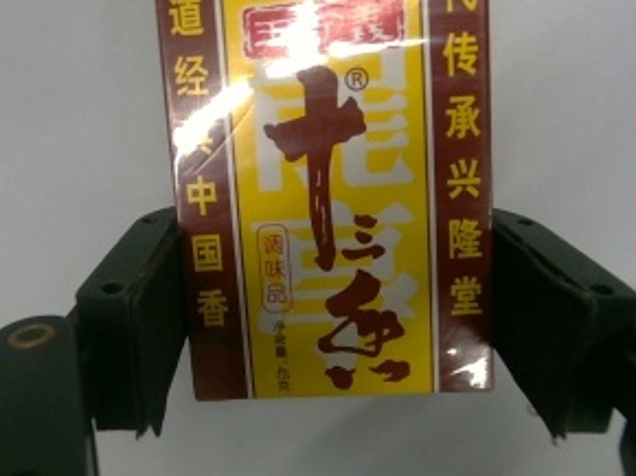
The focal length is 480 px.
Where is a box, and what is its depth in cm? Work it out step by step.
Pixel: (323, 42)
Edge pixels: (173, 175), (489, 166)
Size in the image = √((489 − 173)² + (175 − 166)²) = 316 px
Physical size ≈ 5.1 cm
Distance = focal length × physical size ÷ size in the image = 480 × 5.1 ÷ 316 = 7.7 cm
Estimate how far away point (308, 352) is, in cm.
8.2
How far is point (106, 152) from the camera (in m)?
0.113
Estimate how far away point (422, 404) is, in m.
0.116
